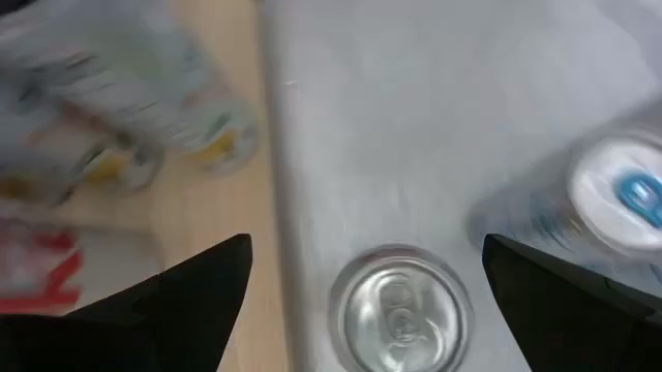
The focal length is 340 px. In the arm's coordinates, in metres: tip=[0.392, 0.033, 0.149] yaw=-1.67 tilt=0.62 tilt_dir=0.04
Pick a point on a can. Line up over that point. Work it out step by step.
Can: pixel (111, 53)
Spot straight below the gripper: (368, 265)
Offset right in the picture ≈ -0.082 m
Offset up in the picture ≈ 0.062 m
Picture right, in the arm's axes = (cos(yaw), sin(yaw)) = (cos(-1.67), sin(-1.67)) = (-0.099, -0.995)
Picture up, in the arm's axes = (-sin(yaw), cos(yaw)) = (0.995, -0.099)
Move = offset right * picture right + offset up * picture up = -0.082 * (-0.099, -0.995) + 0.062 * (0.995, -0.099) = (0.070, 0.075) m
New position = tip + move = (0.392, 0.033) + (0.070, 0.075) = (0.462, 0.108) m
Length of the move = sqrt(0.070^2 + 0.075^2) = 0.103 m
Lined up before moving (within 0.02 m)? 0.103 >= 0.02, so no
